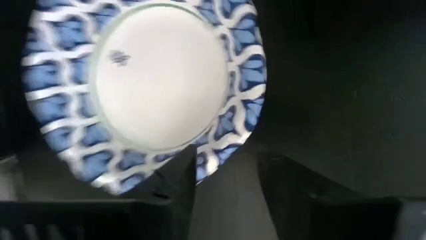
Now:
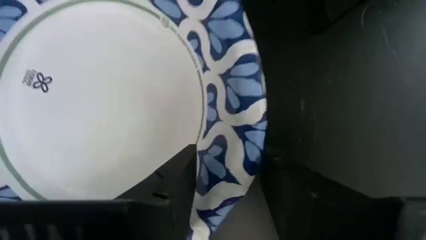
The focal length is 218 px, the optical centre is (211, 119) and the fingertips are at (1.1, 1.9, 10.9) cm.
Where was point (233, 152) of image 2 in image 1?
[239, 115]
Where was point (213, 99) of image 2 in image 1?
[233, 81]
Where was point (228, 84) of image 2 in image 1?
[242, 72]
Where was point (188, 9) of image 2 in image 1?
[222, 19]
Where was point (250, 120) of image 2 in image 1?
[252, 96]
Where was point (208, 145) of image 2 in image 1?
[224, 112]
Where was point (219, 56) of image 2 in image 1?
[239, 53]
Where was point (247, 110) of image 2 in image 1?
[251, 90]
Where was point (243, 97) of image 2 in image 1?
[249, 82]
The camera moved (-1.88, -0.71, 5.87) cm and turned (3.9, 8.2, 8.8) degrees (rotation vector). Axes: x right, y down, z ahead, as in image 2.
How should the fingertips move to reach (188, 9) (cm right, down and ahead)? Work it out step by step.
Same point in image 1: (222, 19)
Lens distortion: small
Without the rotation = (222, 19) rotated by (-3.9, -8.2, -8.8) degrees = (177, 38)
Shift in y = 38 - 9 = 29 px
Pixels from centre = 38 - 119 = -81 px
Depth = (focal length · move down - pixels from centre · move ahead) / shift = (218 · (-0.71) - (-81) · 5.87) / 29 = (-154.78 - (-475.47)) / 29 = 320.69 / 29 = 11.1 cm
Right of the camera = (x - centre x) · depth / focal length = (188 - 211) · 11.1 / 218 = -1.2 cm
Down from the camera = (y - centre y) · depth / focal length = (9 - 119) · 11.1 / 218 = -5.6 cm
From the fingertips = (right, down, depth) - fingertips = (-1.2, -5.6, 11.1) - (1.1, 1.9, 10.9) = (-2.3, -7.5, 0.2) cm
Between the fingers? no
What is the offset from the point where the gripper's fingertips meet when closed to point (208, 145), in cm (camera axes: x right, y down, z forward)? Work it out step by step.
Same point in image 1: (224, 112)
Lens distortion: small
Without the rotation = (224, 112) rotated by (-3.9, -8.2, -8.8) degrees = (193, 127)
Shift in y = 127 - 145 = -18 px
Pixels from centre = 127 - 119 = 8 px
Depth = (focal length · move down - pixels from centre · move ahead) / shift = (218 · (-0.71) - 8 · 5.87) / (-18) = (-154.78 - 46.96) / (-18) = -201.74 / (-18) = 11.2 cm
Right of the camera = (x - centre x) · depth / focal length = (208 - 211) · 11.2 / 218 = -0.2 cm
Down from the camera = (y - centre y) · depth / focal length = (145 - 119) · 11.2 / 218 = 1.3 cm
From the fingertips = (right, down, depth) - fingertips = (-0.2, 1.3, 11.2) - (1.1, 1.9, 10.9) = (-1.3, -0.6, 0.3) cm
Between the fingers? yes
